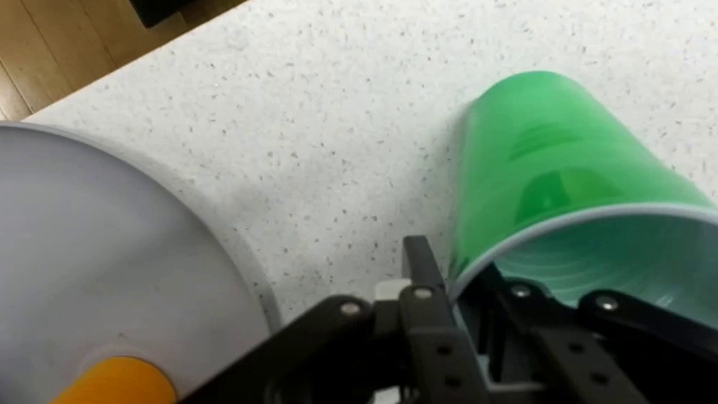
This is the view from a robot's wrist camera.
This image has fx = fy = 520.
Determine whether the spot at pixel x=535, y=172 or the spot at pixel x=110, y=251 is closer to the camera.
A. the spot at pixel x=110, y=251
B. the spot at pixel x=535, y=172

B

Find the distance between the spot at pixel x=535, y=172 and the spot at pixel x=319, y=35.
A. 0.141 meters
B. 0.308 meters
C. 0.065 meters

A

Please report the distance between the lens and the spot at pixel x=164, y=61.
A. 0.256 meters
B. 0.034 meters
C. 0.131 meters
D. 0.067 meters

A

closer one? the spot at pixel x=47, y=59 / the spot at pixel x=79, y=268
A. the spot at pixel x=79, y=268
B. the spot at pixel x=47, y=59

A

